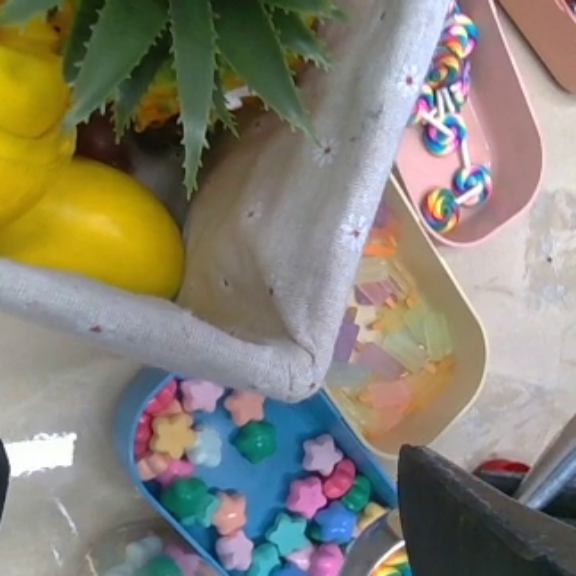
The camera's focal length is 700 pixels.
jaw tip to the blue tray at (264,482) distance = 253 millimetres
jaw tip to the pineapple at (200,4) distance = 104 millimetres
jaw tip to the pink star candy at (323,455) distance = 254 millimetres
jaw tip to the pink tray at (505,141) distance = 352 millimetres
